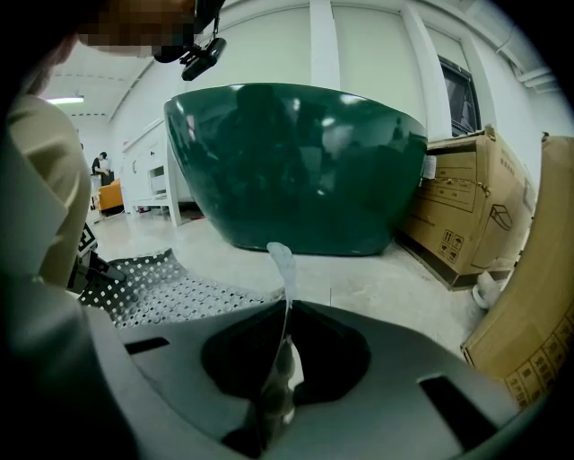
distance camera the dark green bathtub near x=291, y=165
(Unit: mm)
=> around 325 mm
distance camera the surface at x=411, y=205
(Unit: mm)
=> around 417 mm
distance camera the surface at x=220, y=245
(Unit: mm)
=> around 567 mm
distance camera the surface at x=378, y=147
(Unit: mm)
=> around 277 mm
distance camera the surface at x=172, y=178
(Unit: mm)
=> around 715 mm
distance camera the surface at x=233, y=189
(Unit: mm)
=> around 377 mm
